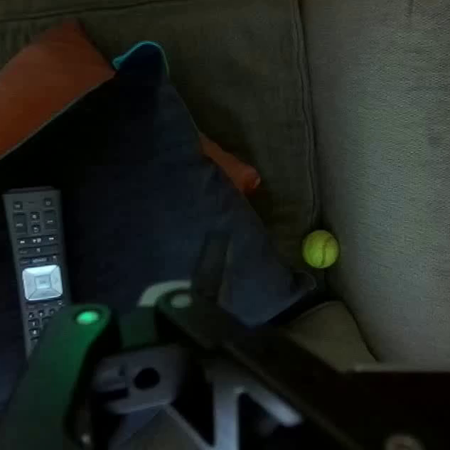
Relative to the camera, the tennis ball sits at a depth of eight hundred fifty-three millimetres.
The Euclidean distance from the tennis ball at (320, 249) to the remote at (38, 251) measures four hundred sixty-seven millimetres.
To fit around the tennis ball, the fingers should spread sixty-two millimetres.
